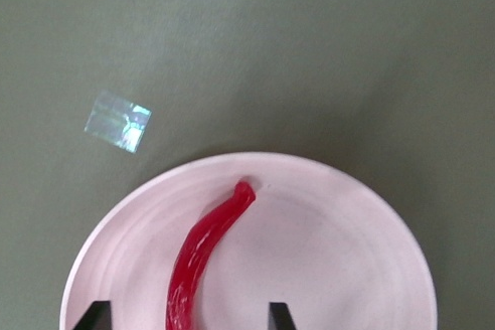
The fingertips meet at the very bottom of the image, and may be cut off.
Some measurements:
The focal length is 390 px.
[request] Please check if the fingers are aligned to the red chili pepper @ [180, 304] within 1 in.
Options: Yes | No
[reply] Yes
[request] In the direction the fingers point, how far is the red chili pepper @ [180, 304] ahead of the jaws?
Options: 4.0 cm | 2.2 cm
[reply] 4.0 cm
